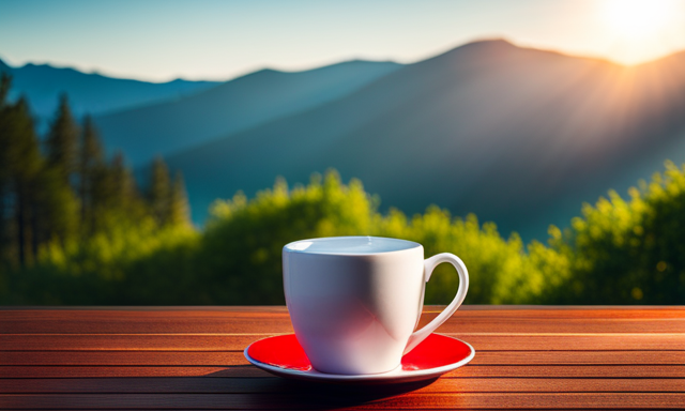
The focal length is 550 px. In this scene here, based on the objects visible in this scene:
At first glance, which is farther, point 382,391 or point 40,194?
point 40,194

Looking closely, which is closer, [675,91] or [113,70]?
[113,70]

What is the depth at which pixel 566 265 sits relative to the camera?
8133 millimetres

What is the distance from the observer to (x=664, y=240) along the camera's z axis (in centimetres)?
721

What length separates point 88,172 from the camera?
2081cm

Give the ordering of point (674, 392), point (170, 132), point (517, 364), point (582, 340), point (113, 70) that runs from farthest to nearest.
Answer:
point (170, 132)
point (113, 70)
point (582, 340)
point (517, 364)
point (674, 392)

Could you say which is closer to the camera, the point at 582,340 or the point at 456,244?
the point at 582,340

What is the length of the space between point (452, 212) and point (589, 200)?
8.31 meters

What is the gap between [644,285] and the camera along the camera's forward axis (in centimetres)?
734

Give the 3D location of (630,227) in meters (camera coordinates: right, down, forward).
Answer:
(3.92, 0.30, 7.43)

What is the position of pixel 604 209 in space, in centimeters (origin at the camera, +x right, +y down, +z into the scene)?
(381, 5, 795)

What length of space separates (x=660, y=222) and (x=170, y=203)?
70.7ft

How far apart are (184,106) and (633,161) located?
28717 mm

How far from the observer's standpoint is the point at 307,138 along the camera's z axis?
42906 millimetres

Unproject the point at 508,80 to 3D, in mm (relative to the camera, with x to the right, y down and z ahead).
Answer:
(13146, -9849, 43156)

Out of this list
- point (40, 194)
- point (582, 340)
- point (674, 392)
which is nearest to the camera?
point (674, 392)

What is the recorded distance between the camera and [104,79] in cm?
2252

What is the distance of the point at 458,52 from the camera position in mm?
46375

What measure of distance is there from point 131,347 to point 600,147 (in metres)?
39.4

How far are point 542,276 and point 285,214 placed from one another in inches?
271

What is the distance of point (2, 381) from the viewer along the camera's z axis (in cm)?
64

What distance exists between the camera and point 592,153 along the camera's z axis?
36.5 m

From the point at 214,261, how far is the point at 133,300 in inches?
187
